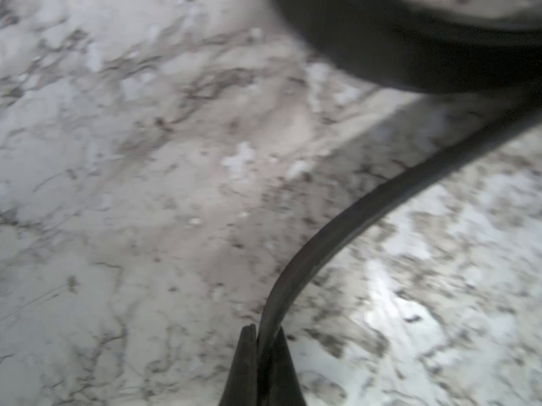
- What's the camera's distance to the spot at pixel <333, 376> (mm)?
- Looks like 103 millimetres.
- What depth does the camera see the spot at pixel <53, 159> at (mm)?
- The depth is 106 millimetres.
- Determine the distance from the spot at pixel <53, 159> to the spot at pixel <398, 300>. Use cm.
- Around 17.4 centimetres.
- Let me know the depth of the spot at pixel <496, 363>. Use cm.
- 10.1 centimetres from the camera.
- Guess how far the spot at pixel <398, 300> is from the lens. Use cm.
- 10.2 centimetres or so.
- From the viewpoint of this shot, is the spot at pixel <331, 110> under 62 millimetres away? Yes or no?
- No.
